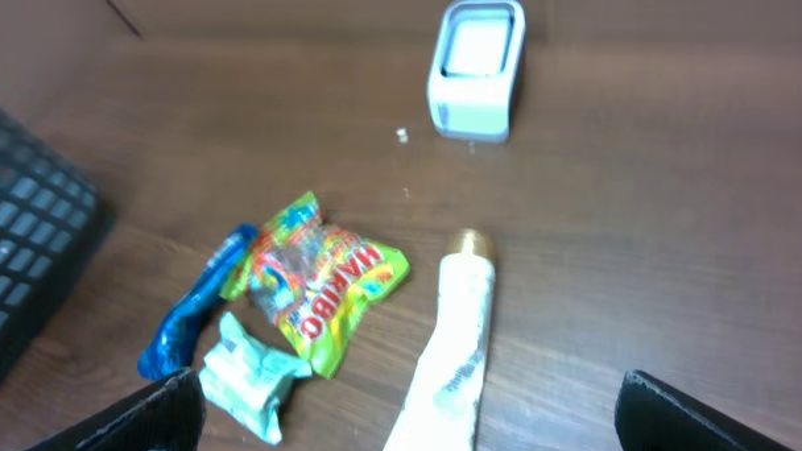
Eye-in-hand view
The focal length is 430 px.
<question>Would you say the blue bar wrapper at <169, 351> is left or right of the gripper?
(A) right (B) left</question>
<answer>B</answer>
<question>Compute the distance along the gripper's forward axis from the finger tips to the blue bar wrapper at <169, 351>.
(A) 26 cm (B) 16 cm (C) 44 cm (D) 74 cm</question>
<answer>A</answer>
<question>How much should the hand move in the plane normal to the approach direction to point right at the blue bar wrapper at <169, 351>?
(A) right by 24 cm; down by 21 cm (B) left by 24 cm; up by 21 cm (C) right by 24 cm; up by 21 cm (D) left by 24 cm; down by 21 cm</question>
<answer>D</answer>
